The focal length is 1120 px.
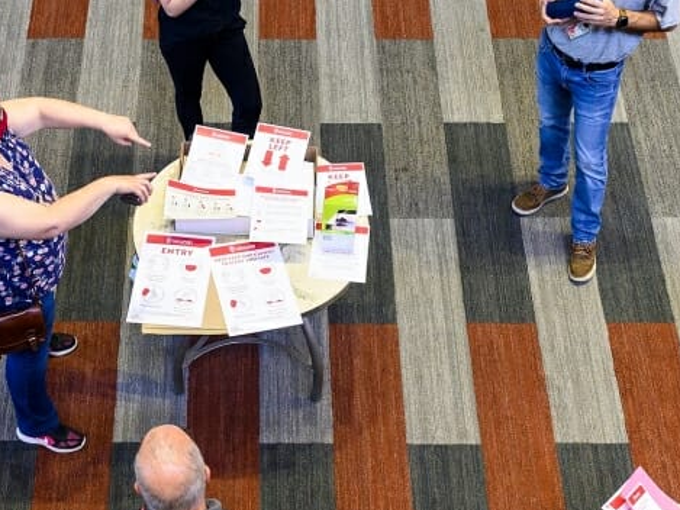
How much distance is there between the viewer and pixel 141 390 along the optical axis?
14.0 feet

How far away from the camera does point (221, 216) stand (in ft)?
12.4

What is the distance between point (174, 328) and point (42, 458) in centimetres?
87

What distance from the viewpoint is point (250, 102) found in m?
4.63

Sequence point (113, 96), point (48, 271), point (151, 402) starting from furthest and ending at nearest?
1. point (113, 96)
2. point (151, 402)
3. point (48, 271)

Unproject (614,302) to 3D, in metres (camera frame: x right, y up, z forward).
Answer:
(1.12, -0.19, 4.50)

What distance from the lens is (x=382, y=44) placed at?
17.8 ft

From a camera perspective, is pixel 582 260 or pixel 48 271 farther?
pixel 582 260

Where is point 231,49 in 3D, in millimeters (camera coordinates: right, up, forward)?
(-419, 794, 4427)

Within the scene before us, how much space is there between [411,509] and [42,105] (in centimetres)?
186

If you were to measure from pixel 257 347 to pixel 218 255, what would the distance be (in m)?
0.70

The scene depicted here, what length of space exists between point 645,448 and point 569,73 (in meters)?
1.44

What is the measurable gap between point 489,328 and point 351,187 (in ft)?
2.88

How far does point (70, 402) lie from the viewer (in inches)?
167

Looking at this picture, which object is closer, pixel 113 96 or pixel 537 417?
pixel 537 417

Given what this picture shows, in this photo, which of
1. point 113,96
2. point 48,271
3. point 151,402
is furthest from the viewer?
point 113,96

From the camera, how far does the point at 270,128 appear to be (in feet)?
13.4

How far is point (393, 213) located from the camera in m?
4.79

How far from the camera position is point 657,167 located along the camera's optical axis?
195 inches

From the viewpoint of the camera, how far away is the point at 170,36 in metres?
4.28

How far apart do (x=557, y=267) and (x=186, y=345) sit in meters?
1.55

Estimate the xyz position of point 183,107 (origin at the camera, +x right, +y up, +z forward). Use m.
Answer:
(-0.63, 0.60, 4.64)

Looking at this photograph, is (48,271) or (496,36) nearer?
(48,271)
